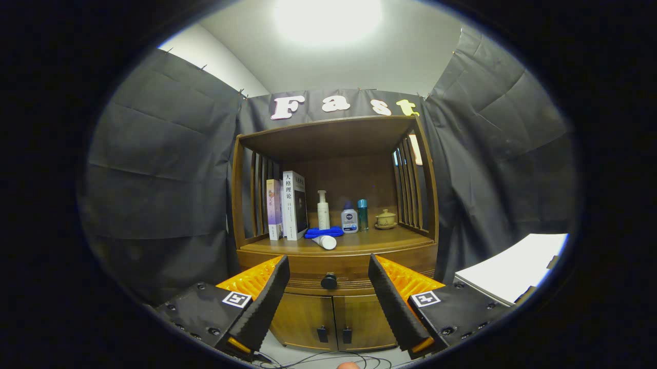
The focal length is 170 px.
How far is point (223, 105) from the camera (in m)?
1.02
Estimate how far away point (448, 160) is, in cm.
102.8
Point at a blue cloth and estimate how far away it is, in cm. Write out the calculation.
Position in the image: (313, 232)
Opposite edges: (305, 233), (342, 230)
Apparent size = √((342 - 305)² + (233 - 230)²) = 37 px
Physical size ≈ 13.4 cm
Distance = focal length × physical size / apparent size = 170 × 13.4 / 37 = 61.6 cm
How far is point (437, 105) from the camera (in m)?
1.10
